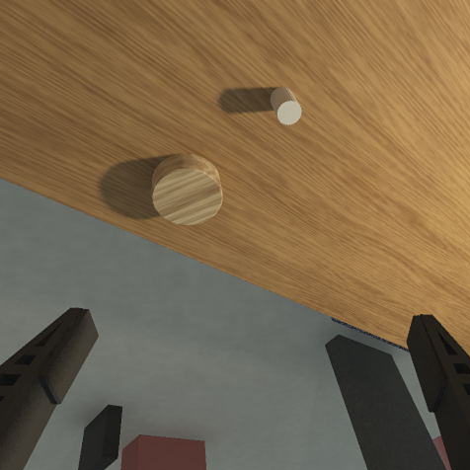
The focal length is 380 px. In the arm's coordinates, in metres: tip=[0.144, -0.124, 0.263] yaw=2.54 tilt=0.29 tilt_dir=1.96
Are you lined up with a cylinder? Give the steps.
Cylinder: pixel (187, 190)
Spot straight below the gripper: (199, 52)
Gap right in the picture ≈ -0.028 m
Gap up in the picture ≈ -0.104 m
Picture right, in the arm's axes = (cos(yaw), sin(yaw)) = (cos(2.54), sin(2.54)) = (-0.824, 0.566)
Picture up, in the arm's axes = (-sin(yaw), cos(yaw)) = (-0.566, -0.824)
Move = gap right × picture right + gap up × picture up = -0.028 × (-0.824, 0.566) + (-0.104) × (-0.566, -0.824) = (0.082, 0.070) m
New position = tip + move = (0.144, -0.124) + (0.082, 0.070) = (0.226, -0.054) m
Distance to move = √(0.082² + 0.070²) = 0.108 m
Lined up (within 0.02 m)? 0.108 ≥ 0.02, so no
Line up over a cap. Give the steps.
Cap: pixel (285, 106)
Spot straight below the gripper: (199, 52)
Gap right in the picture ≈ 0.060 m
Gap up in the picture ≈ -0.035 m
Picture right, in the arm's axes = (cos(yaw), sin(yaw)) = (cos(2.54), sin(2.54)) = (-0.824, 0.566)
Picture up, in the arm's axes = (-sin(yaw), cos(yaw)) = (-0.566, -0.824)
Move = gap right × picture right + gap up × picture up = 0.060 × (-0.824, 0.566) + (-0.035) × (-0.566, -0.824) = (-0.030, 0.063) m
New position = tip + move = (0.144, -0.124) + (-0.030, 0.063) = (0.114, -0.061) m
Distance to move = √((-0.030)² + 0.063²) = 0.070 m
Lined up before the move (within 0.02 m)? 0.070 ≥ 0.02, so no
